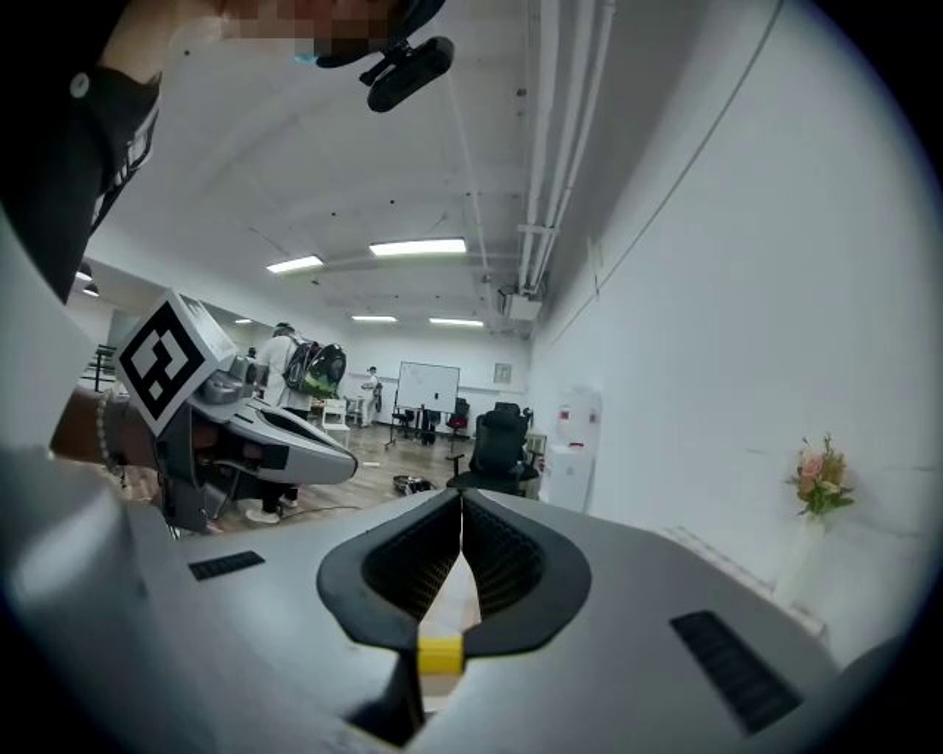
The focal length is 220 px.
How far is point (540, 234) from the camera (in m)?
1.923
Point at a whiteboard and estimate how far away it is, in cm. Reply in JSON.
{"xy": [430, 386], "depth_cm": 404.1}
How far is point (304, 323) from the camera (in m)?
4.260
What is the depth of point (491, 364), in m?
4.839
